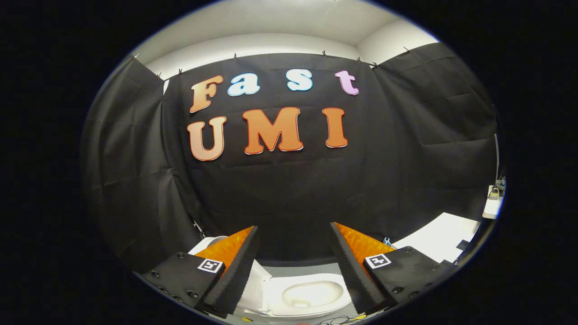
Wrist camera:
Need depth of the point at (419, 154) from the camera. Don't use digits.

Eight hundred eight millimetres

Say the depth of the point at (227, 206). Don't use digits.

Nine hundred twenty-eight millimetres

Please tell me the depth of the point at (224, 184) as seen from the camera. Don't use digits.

Eight hundred ninety-nine millimetres

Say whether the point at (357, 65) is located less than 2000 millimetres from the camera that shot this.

Yep

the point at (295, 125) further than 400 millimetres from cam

Yep

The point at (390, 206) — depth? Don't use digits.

Nine hundred sixty-one millimetres

